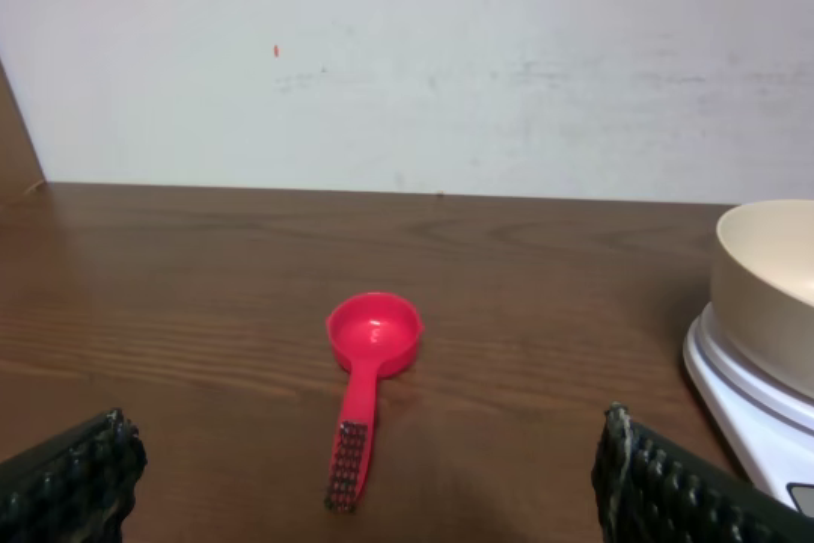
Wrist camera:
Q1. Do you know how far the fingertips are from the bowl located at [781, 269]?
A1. About 37.4 centimeters.

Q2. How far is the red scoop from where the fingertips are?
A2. Looks like 26.6 centimeters.

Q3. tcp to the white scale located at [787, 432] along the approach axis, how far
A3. 12.9 centimeters along the approach axis.

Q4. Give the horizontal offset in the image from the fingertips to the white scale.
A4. 22.8 centimeters to the right or so.

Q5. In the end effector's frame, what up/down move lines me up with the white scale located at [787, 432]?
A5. Move the gripper 12.3 centimeters down.

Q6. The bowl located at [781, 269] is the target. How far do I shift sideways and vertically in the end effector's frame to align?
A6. Shift 28.4 centimeters to the right and 7.3 centimeters down.

